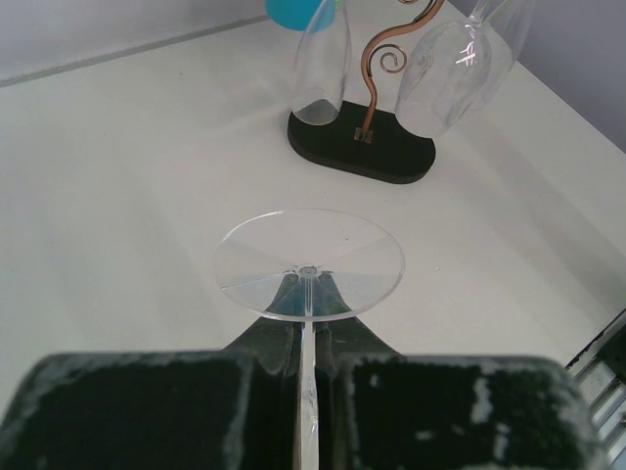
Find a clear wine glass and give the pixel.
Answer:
(308, 264)

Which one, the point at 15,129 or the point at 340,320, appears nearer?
the point at 340,320

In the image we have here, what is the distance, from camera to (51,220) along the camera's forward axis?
0.442 meters

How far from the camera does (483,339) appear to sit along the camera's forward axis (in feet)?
1.468

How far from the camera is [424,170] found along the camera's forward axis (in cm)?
53.8

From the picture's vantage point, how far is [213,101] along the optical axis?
22.30 inches

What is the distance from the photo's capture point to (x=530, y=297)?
0.483 metres

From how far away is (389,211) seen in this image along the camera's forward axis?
0.516m

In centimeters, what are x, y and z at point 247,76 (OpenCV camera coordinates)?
(-10.8, -25.2, 60.2)

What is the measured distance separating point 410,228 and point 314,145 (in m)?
0.175

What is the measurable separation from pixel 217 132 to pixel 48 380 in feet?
1.780

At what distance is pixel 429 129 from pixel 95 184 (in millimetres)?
406

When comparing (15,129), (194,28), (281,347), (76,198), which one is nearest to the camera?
(281,347)

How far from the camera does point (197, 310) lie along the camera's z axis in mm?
417

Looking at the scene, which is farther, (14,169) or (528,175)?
(528,175)

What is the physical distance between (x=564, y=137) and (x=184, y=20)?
26.45 inches

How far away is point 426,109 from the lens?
0.393 meters

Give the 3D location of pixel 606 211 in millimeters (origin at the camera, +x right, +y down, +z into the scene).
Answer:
(444, -38, 575)
